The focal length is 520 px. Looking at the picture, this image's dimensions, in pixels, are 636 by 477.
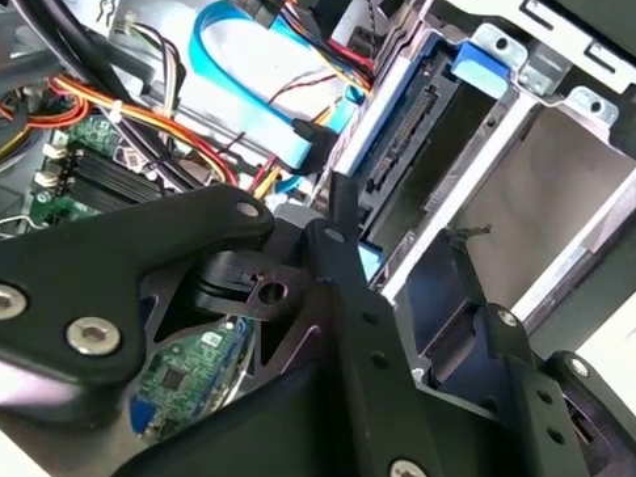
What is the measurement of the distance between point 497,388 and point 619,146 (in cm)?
9.9

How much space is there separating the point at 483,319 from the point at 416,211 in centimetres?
7.1

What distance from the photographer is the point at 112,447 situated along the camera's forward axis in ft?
0.216

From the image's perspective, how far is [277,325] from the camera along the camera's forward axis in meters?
0.113

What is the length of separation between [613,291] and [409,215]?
0.073 meters

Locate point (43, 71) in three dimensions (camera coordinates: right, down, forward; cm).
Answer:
(-13.8, -8.4, 27.2)

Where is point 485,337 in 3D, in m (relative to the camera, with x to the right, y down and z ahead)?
(0.037, 0.022, 0.112)

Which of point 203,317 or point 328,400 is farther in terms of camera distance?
point 203,317

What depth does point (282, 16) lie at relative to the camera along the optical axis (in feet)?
0.617

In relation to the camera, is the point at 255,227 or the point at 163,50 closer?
the point at 255,227

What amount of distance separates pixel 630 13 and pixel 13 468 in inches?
6.27

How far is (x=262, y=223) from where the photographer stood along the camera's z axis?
11.0 centimetres

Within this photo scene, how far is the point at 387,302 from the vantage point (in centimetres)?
9.8

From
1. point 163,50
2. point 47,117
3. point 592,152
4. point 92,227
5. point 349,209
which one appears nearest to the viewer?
point 92,227

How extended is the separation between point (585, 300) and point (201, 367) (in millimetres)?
307

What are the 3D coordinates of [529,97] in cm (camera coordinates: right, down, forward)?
(6.6, -4.4, 15.9)

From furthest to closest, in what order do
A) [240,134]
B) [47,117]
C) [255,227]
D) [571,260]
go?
1. [240,134]
2. [47,117]
3. [571,260]
4. [255,227]

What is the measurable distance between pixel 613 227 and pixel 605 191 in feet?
0.079

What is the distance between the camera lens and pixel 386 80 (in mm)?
172

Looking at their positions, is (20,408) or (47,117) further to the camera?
(47,117)

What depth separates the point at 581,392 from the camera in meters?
0.106

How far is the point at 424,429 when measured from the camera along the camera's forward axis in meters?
0.071

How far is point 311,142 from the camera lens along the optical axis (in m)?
0.132
